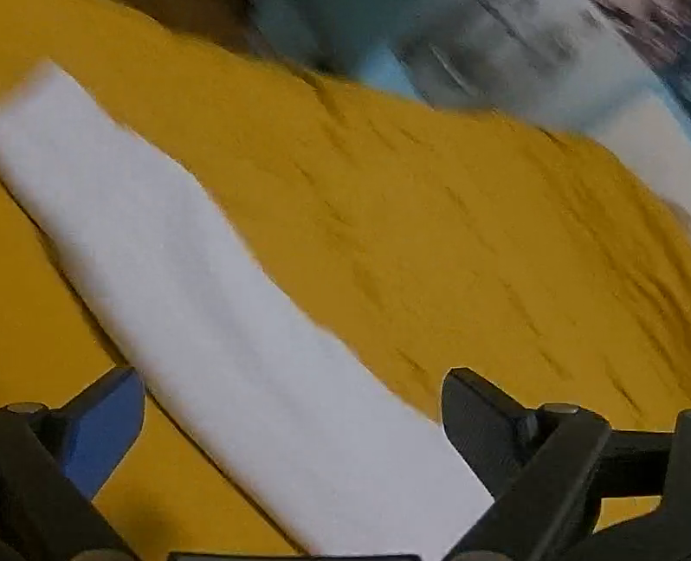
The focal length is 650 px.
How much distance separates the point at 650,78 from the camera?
1.908m

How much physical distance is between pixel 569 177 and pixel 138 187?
4.608 ft

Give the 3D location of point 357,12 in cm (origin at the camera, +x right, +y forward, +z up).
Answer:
(2.8, 117.2, 51.1)

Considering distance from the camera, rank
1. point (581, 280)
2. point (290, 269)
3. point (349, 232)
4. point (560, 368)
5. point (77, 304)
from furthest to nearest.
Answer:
point (581, 280), point (560, 368), point (349, 232), point (290, 269), point (77, 304)

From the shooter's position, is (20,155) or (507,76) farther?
(507,76)

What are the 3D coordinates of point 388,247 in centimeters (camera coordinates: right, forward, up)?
(3.5, 52.8, 2.7)

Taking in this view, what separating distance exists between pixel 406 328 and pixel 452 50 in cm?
160.6

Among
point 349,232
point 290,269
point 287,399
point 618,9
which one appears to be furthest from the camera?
point 618,9

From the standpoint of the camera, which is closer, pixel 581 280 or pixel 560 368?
pixel 560 368

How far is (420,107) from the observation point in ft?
2.673

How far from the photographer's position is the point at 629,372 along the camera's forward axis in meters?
1.144

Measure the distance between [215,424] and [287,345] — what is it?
0.094 m

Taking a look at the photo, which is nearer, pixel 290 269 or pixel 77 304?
pixel 77 304

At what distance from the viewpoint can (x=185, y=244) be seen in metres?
0.289

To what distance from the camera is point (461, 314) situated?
58.8 centimetres

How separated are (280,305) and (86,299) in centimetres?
13.5

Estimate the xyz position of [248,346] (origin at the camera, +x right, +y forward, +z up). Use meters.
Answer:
(-0.044, 0.297, -0.031)

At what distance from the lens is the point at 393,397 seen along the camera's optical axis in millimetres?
412

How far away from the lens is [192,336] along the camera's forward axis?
25.9cm

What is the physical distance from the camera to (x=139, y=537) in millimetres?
185

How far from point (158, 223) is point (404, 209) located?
0.352 m

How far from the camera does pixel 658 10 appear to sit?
6.187 ft

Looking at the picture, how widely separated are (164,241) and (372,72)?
1029mm
